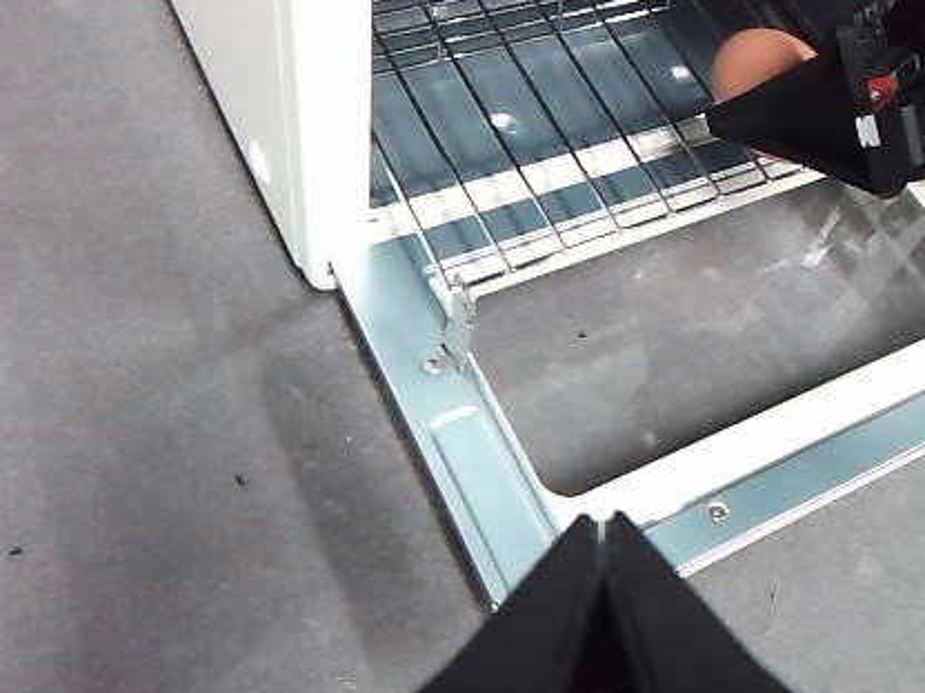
Tell me which way, left or right, the TCP should go for the egg at (x=752, y=56). Use a full sentence.
Answer: To center on the egg at (x=752, y=56), the arm must translate right.
If the hand keeps moving straight where it points, how far until the fingertips are level with the egg at (x=752, y=56)? Measure in centimetres. Use a full sentence.
Answer: Depth-wise, along the approach, the egg at (x=752, y=56) lies in front of the fingers by 33.6 cm.
